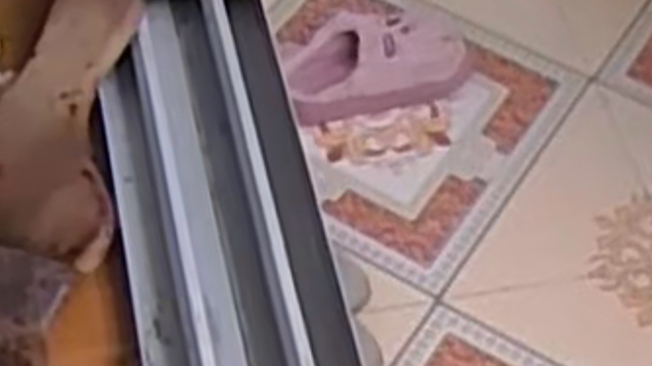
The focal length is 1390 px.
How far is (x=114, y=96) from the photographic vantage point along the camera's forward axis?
1.852 ft

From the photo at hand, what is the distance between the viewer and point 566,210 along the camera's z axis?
65.63 inches

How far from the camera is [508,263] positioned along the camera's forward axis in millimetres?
1611

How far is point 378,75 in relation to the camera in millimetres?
1743

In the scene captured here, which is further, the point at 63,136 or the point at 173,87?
the point at 173,87

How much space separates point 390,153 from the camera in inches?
67.26

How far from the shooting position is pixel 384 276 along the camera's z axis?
5.207 ft

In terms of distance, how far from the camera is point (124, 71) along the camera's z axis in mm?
569

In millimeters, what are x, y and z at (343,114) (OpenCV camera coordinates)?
(22, -85, 1716)

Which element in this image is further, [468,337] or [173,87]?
[468,337]

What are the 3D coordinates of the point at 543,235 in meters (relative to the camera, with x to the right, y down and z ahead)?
(0.256, 0.062, 1.638)

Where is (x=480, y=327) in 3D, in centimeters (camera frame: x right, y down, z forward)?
(17.3, 16.2, 155.7)

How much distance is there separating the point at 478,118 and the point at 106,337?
129.4 cm

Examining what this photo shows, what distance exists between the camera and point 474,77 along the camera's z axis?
5.823ft

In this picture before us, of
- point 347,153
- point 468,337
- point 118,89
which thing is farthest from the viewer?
point 347,153

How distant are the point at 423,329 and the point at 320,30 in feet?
1.522

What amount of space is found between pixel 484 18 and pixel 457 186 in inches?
11.76

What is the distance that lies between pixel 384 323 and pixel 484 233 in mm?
185

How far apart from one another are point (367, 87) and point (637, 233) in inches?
14.72

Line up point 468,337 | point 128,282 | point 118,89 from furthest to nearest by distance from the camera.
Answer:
point 468,337, point 118,89, point 128,282

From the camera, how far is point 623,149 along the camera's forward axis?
171.6cm

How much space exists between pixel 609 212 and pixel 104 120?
1.189m

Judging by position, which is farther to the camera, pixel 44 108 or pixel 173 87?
pixel 173 87
